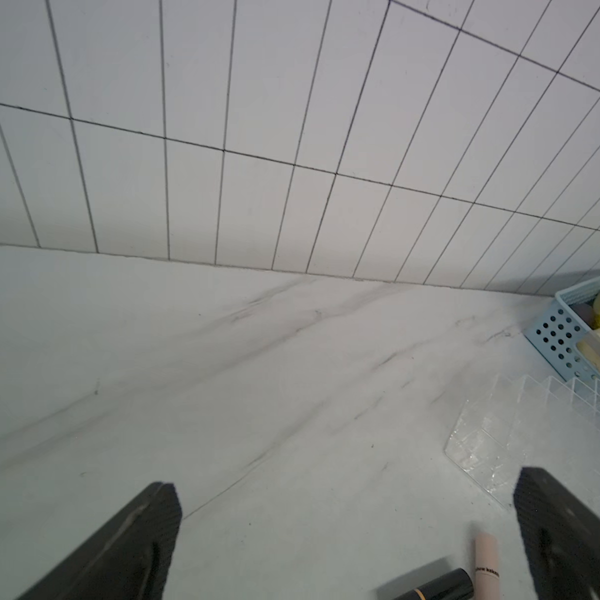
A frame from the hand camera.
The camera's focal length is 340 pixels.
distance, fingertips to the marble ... 0.308m.
